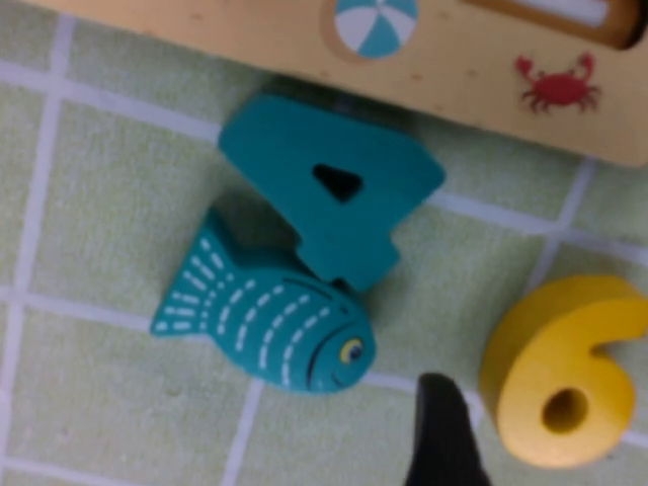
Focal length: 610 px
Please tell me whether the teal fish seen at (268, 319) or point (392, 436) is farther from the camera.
point (392, 436)
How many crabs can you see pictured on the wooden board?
One crab.
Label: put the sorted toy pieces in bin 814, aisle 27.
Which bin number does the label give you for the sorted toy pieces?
The label says the sorted toy pieces go in bin 814.
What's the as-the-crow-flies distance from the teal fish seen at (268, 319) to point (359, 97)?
approximately 5.2 centimeters
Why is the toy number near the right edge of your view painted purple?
It's yellow, not purple.
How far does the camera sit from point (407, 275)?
approximately 14.9 centimeters
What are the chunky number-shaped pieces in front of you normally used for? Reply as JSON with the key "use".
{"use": "helping young children learn numbers through play"}
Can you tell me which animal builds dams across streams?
The beaver.
